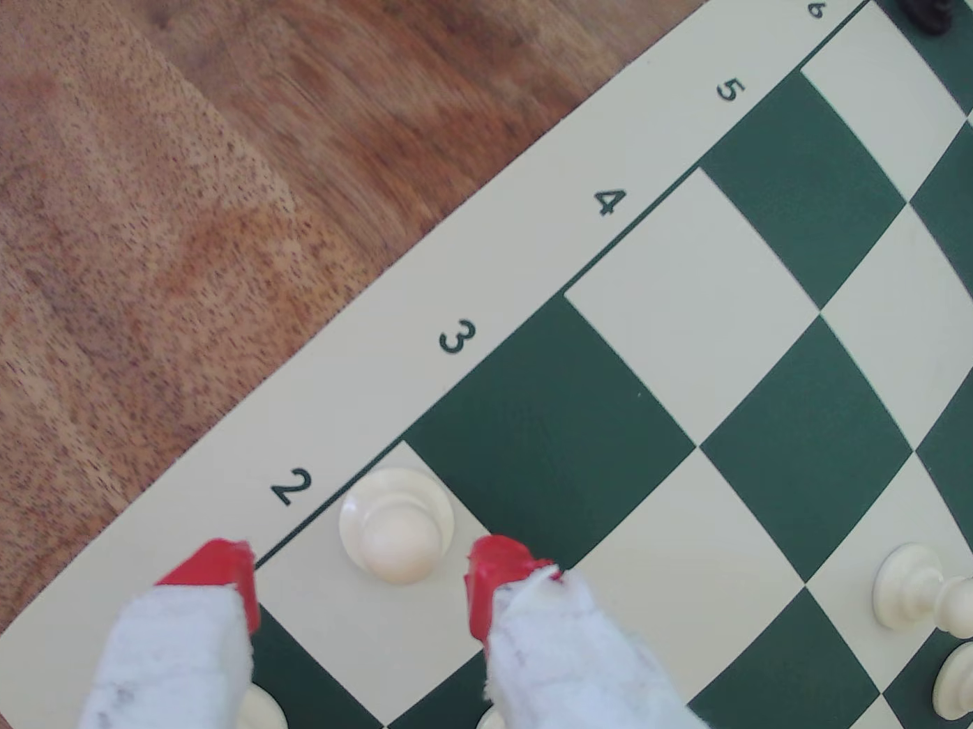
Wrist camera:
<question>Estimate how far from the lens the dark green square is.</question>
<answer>14.2 centimetres.</answer>
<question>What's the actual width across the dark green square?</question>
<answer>3.6 centimetres.</answer>
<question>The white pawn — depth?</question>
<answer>13.3 centimetres.</answer>
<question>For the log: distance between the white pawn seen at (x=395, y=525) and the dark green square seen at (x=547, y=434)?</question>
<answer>3.0 centimetres.</answer>
